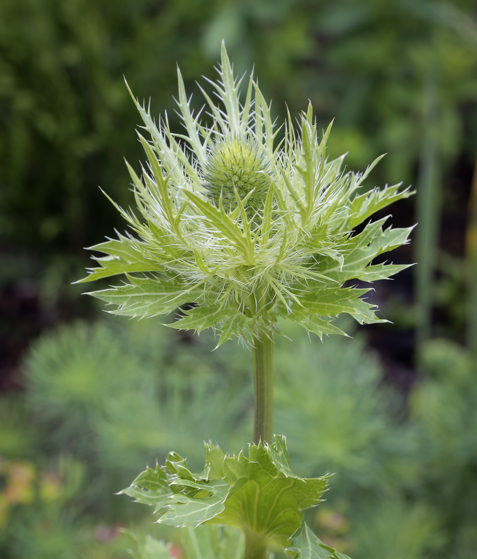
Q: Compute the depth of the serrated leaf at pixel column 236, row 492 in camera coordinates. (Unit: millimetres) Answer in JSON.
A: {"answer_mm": 258}
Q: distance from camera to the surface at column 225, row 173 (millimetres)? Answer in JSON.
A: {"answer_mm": 258}
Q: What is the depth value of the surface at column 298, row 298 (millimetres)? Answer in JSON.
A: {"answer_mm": 261}
